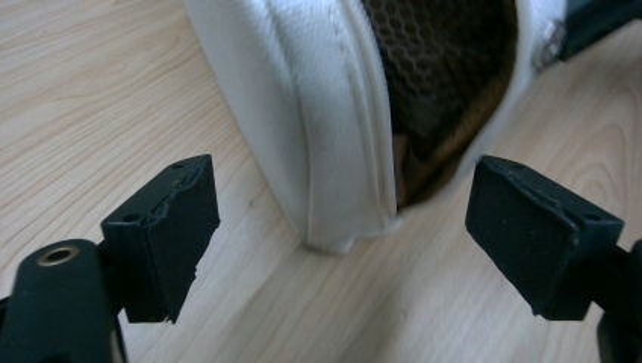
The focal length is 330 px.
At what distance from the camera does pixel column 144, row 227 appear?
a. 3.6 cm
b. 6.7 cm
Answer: b. 6.7 cm
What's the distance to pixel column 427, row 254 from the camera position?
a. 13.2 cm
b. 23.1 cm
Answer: a. 13.2 cm
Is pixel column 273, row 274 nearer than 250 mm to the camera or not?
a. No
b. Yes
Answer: b. Yes
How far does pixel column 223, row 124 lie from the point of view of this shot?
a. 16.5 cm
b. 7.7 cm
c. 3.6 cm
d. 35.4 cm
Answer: a. 16.5 cm
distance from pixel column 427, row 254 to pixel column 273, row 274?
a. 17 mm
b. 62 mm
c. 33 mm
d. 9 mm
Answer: b. 62 mm
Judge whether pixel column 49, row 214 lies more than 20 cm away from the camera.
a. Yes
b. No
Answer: b. No
